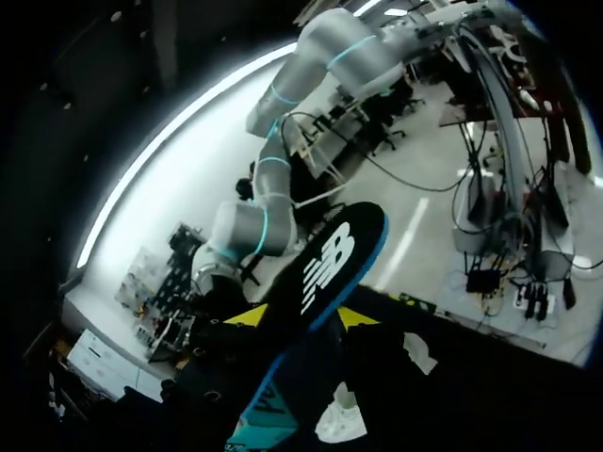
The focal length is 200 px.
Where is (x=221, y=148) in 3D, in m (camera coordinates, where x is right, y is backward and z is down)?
(-1.251, -2.743, -1.294)

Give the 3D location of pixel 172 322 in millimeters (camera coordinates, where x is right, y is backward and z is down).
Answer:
(-1536, -1821, 1089)

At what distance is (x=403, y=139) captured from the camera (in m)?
2.484

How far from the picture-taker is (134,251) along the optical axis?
225.5cm

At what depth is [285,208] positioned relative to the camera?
16.89 inches

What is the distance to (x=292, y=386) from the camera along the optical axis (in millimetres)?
420

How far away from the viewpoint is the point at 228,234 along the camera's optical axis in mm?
360

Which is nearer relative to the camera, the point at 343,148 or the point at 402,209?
the point at 402,209

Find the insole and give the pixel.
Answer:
(325, 273)

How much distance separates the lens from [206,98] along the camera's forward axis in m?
2.182

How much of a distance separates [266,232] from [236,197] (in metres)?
2.747

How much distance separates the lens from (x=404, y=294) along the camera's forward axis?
1.144 m

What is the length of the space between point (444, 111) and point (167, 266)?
129.47 inches

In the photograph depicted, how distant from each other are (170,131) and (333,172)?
257.1cm

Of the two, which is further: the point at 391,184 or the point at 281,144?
the point at 391,184

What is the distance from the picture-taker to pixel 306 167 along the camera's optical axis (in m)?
2.146

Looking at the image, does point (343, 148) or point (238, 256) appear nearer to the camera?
point (238, 256)

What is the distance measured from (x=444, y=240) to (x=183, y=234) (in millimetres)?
2819
